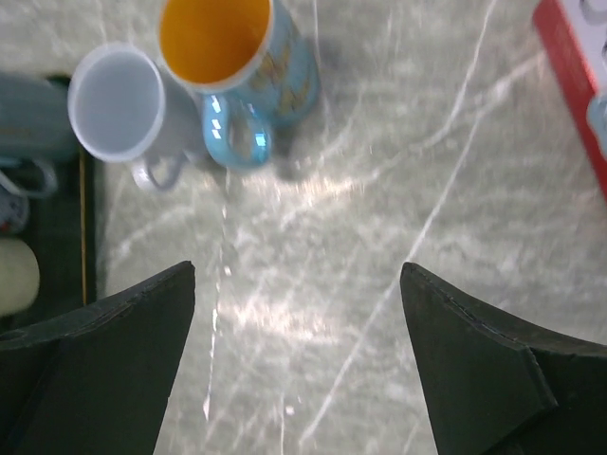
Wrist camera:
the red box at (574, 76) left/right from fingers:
0.189 m to the right
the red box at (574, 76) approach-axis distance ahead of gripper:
0.166 m
